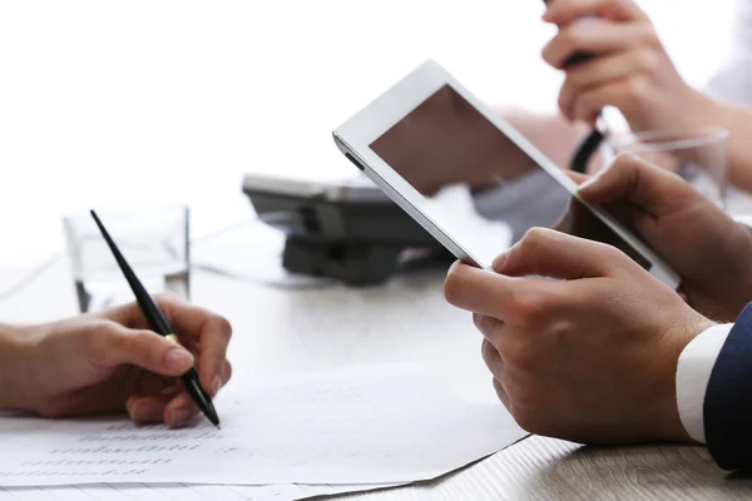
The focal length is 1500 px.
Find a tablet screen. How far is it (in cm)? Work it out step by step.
Pixel: (485, 170)
Opposite edges: (395, 125), (648, 263)
Size in pixels = √((648 - 395)² + (263 - 125)²) = 288 px
Actual size ≈ 18.0 cm
Depth = focal length · actual size / size in pixels = 1500 · 18.0 / 288 = 93.8 cm
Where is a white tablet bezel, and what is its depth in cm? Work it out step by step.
Pixel: (414, 198)
Opposite edges: (354, 115), (677, 276)
Size in pixels = √((677 - 354)² + (276 - 115)²) = 361 px
Actual size ≈ 19.5 cm
Depth = focal length · actual size / size in pixels = 1500 · 19.5 / 361 = 81.0 cm
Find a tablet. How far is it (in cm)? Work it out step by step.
Pixel: (476, 158)
Opposite edges: (359, 113), (677, 276)
Size in pixels = √((677 - 359)² + (276 - 113)²) = 357 px
Actual size ≈ 21.4 cm
Depth = focal length · actual size / size in pixels = 1500 · 21.4 / 357 = 89.9 cm
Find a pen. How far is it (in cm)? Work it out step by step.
Pixel: (159, 326)
Opposite edges: (92, 211), (217, 426)
Size in pixels = √((217 - 92)² + (426 - 211)²) = 249 px
Actual size ≈ 14.6 cm
Depth = focal length · actual size / size in pixels = 1500 · 14.6 / 249 = 88.0 cm
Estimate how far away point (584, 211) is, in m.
0.945
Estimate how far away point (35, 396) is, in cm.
88.4
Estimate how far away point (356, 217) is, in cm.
119.4
